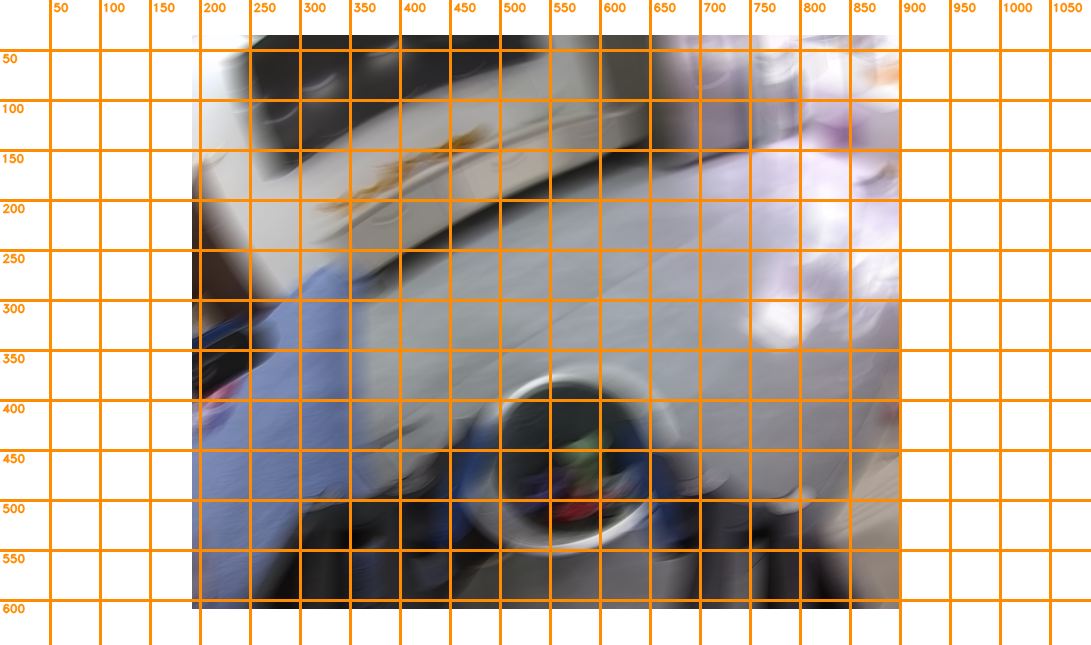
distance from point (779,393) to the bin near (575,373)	501 mm
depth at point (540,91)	1551 mm
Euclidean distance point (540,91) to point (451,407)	1801 mm
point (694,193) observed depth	1324 mm
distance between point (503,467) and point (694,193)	1456 mm
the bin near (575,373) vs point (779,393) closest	The bin near (575,373)
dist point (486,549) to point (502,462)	171 mm
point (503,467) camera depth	419 mm
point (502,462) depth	419 mm
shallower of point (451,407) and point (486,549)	Point (486,549)
